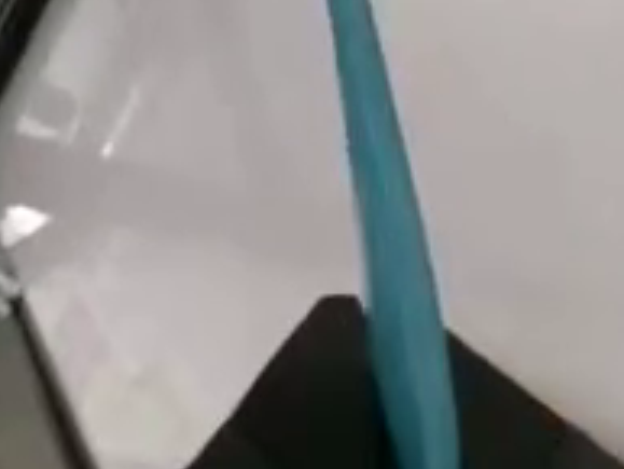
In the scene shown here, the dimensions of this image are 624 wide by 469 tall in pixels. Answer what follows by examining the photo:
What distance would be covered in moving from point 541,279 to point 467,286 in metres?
0.025

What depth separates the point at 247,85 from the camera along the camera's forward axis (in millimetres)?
406

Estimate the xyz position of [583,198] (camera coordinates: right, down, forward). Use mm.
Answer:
(72, -10, 284)

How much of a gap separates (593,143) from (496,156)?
1.27 inches

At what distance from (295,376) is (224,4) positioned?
0.362 metres

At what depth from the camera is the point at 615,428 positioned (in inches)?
10.41

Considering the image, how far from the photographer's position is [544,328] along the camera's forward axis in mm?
285

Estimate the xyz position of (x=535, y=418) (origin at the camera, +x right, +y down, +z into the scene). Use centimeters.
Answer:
(1.6, 1.3, 7.9)

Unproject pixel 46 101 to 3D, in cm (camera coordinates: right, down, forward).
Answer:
(-13.7, -6.8, 52.8)

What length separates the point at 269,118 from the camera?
0.392 meters

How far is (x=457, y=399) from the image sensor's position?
82 mm

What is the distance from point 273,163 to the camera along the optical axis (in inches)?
15.14

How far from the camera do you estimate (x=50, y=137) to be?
0.520 meters

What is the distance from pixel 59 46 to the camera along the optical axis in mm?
531

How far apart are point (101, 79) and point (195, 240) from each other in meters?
0.127

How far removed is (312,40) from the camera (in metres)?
0.381
